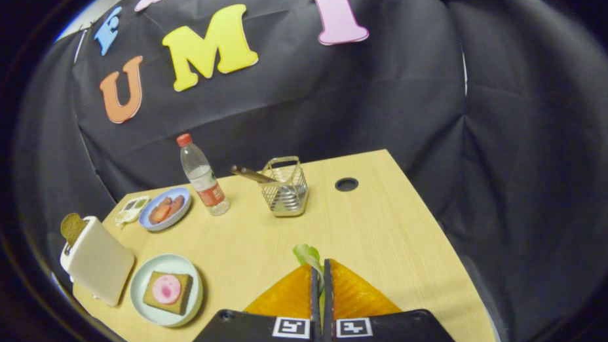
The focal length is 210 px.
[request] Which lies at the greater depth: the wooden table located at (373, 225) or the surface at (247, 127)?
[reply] The surface at (247, 127).
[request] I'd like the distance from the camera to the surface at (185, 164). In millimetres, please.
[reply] 428 mm.
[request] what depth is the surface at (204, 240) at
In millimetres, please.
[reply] 431 mm.
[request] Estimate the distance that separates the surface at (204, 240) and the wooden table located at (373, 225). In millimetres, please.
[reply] 377 mm.
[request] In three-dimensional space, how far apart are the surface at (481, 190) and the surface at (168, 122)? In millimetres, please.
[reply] 1296 mm.
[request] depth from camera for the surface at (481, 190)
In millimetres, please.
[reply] 597 mm.
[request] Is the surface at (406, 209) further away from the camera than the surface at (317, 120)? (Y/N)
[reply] N.
